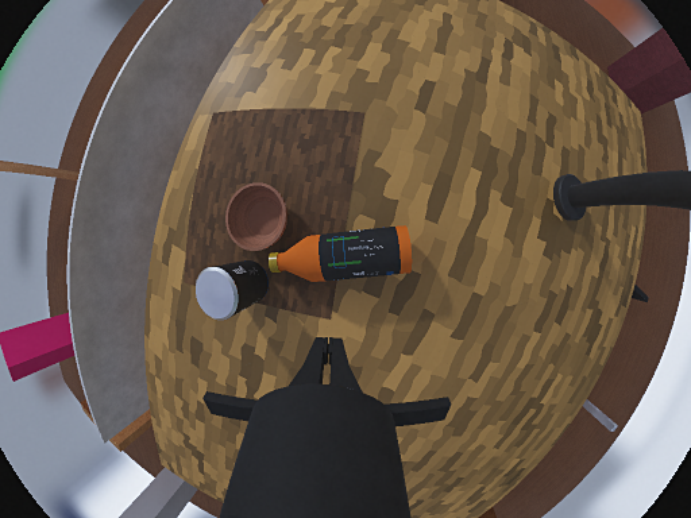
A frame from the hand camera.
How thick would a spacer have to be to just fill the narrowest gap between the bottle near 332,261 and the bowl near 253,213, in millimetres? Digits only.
9

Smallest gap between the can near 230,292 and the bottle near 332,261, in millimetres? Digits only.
26

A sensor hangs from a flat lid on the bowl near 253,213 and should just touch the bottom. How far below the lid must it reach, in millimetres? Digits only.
36

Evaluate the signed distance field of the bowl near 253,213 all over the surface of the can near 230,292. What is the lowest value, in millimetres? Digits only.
22

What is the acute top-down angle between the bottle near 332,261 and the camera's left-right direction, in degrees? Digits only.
6

